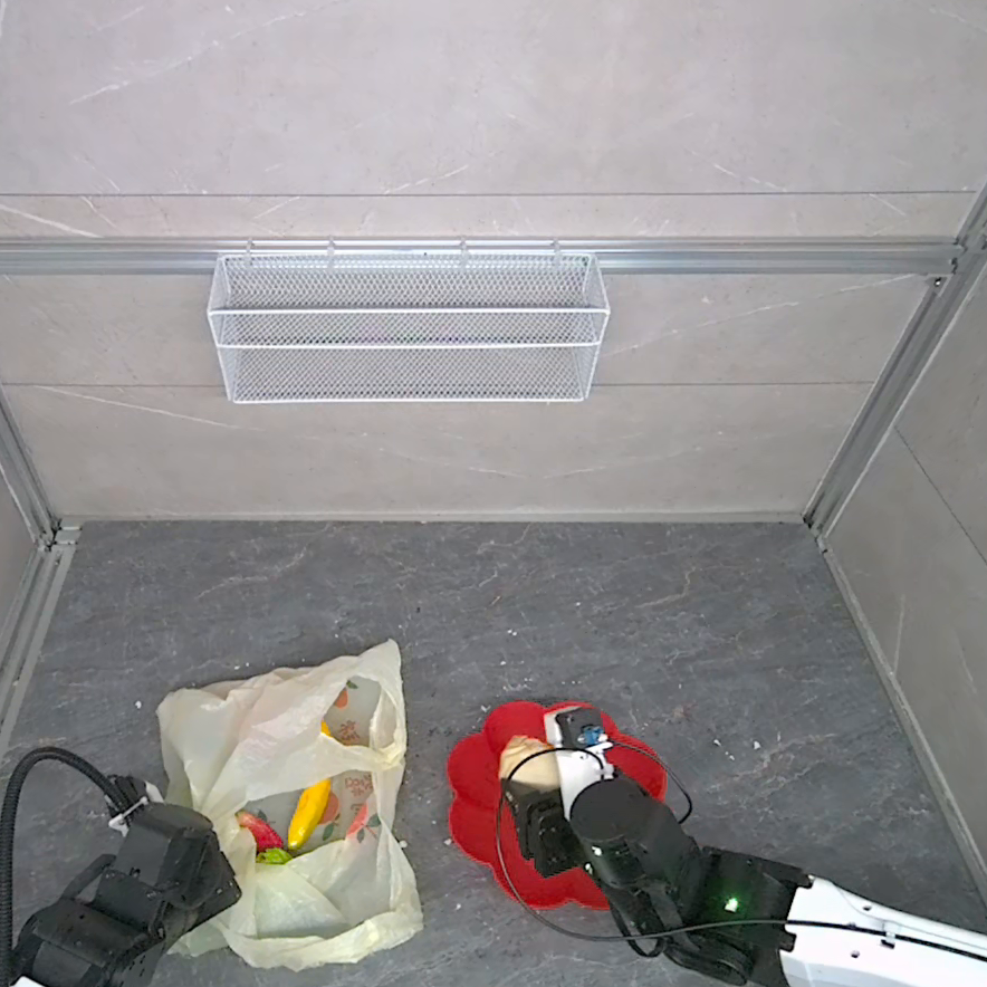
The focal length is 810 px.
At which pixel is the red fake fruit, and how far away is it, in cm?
(266, 837), 89.1 cm
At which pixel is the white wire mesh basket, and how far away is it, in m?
(279, 338), 0.952 m
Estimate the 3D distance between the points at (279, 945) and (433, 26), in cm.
85.7
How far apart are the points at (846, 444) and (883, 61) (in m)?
0.500
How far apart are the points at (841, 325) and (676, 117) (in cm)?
36.3
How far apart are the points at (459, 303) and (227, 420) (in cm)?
37.9
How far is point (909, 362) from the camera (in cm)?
102.6
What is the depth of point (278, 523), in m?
1.232
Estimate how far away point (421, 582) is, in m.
1.160
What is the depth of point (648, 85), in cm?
80.8
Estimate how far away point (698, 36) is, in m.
0.774
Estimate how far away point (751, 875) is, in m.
0.582
